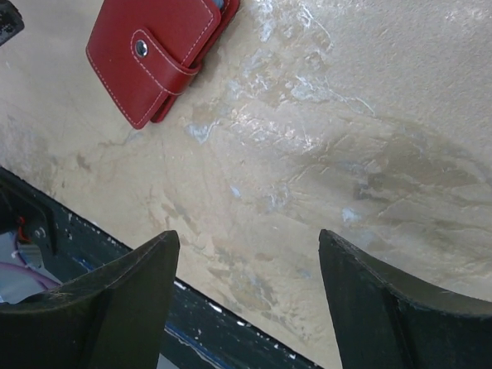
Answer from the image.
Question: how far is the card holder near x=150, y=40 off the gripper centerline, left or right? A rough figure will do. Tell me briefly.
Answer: 5 cm left.

